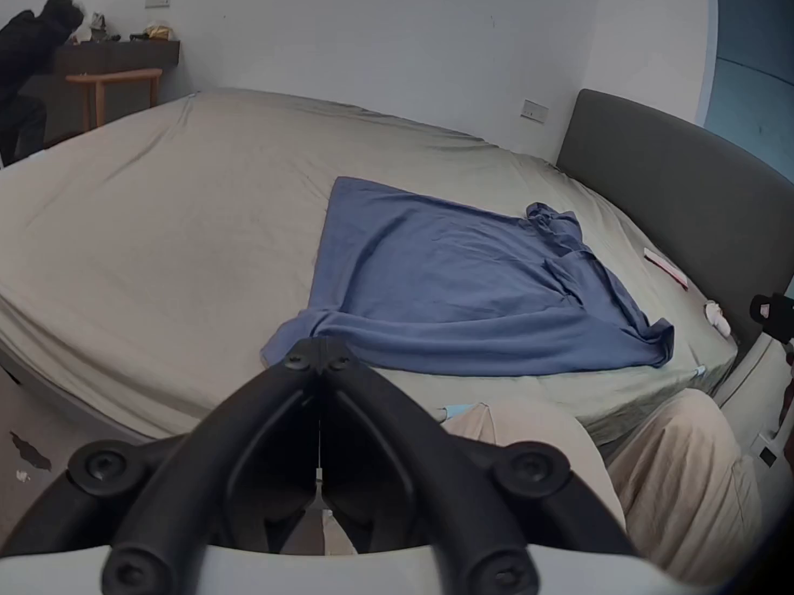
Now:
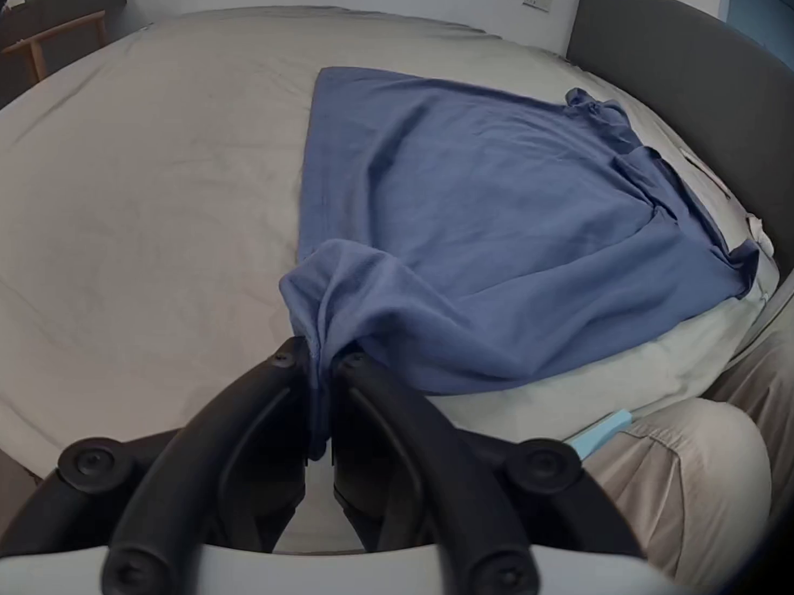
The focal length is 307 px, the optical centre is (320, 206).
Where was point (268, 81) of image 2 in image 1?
[299, 181]
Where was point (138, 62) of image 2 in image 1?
[196, 137]
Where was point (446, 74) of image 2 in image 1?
[430, 188]
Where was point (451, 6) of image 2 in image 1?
[456, 116]
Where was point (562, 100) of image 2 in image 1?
[521, 213]
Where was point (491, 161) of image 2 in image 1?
[438, 258]
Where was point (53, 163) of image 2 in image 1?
[145, 208]
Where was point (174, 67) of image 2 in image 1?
[228, 151]
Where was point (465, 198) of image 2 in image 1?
[412, 279]
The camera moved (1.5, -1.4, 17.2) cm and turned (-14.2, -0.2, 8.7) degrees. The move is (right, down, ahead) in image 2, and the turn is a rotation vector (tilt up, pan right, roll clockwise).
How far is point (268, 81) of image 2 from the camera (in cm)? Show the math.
Match in image 1: (299, 181)
Lens distortion: too large to triangulate
Depth by eye: about 40.3 cm
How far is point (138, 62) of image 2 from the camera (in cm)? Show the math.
Match in image 1: (196, 137)
Lens distortion: too large to triangulate
Depth by eye: about 50.4 cm
